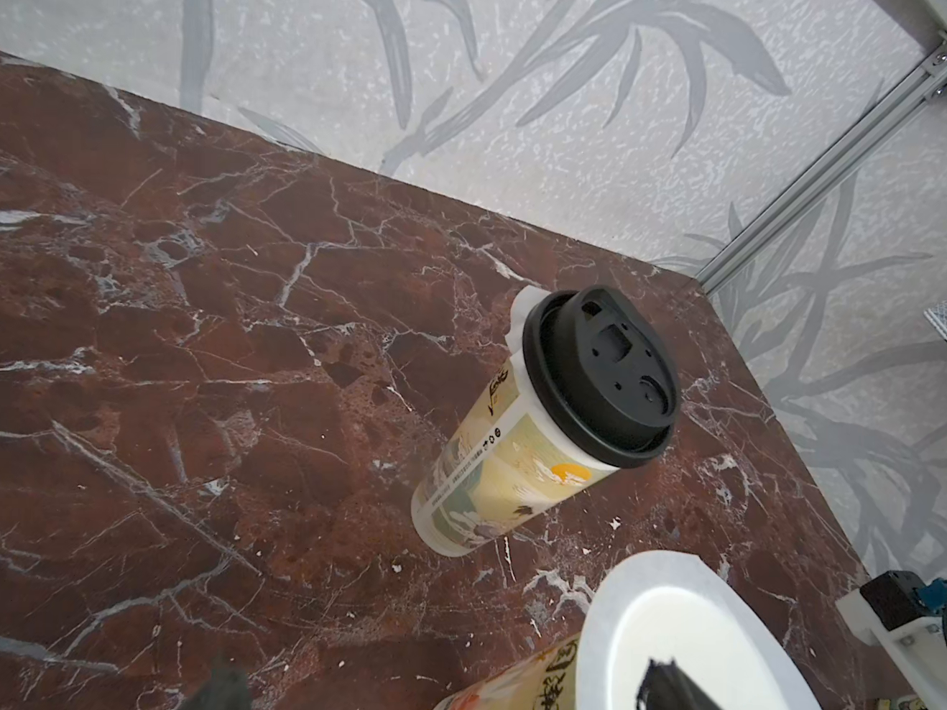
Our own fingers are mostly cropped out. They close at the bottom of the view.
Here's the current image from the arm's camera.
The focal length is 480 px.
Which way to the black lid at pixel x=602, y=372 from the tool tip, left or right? right
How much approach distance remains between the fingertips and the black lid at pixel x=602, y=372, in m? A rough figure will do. 0.14
